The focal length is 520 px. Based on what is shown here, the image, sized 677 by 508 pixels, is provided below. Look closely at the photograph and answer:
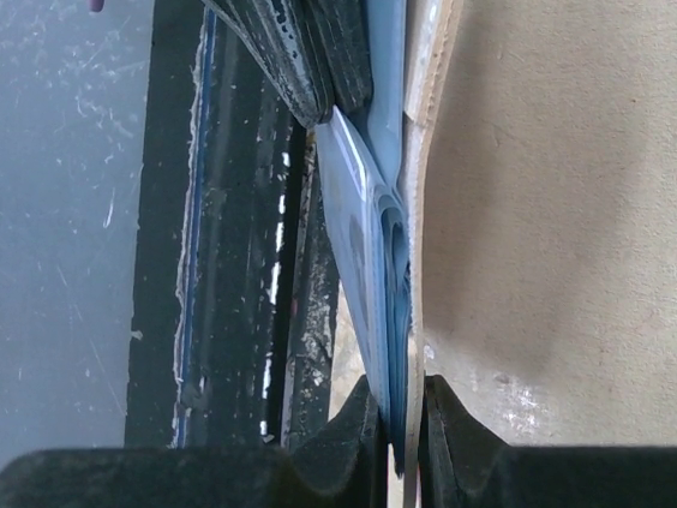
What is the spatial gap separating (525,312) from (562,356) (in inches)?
0.73

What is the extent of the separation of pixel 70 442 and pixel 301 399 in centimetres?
21.2

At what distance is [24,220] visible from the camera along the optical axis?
41.1cm

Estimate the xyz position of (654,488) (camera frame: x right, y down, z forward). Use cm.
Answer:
(1.9, 1.4, 2.9)

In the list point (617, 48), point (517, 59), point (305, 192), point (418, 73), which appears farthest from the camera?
point (305, 192)

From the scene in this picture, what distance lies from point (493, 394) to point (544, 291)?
0.135 ft

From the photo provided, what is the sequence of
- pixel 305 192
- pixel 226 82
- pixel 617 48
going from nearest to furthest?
pixel 617 48
pixel 305 192
pixel 226 82

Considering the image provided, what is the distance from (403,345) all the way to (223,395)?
0.186 m

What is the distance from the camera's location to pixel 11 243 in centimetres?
42.5

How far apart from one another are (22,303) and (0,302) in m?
0.037

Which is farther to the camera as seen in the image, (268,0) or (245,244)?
(245,244)

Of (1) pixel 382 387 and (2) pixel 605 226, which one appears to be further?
(2) pixel 605 226

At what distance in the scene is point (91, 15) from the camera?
13.67 inches

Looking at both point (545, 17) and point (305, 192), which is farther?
point (305, 192)

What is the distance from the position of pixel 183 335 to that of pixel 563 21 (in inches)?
9.09

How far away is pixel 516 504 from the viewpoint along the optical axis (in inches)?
1.16

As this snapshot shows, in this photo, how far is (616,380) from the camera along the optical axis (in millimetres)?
149

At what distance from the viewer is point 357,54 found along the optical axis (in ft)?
0.355

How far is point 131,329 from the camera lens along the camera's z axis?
31.9 cm

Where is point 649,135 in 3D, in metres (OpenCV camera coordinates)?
(0.092, -0.036, 0.144)

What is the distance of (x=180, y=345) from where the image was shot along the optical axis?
0.288m

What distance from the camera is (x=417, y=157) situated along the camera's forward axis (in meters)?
0.102

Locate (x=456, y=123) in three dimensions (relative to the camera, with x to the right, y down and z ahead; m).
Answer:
(0.043, -0.048, 0.187)
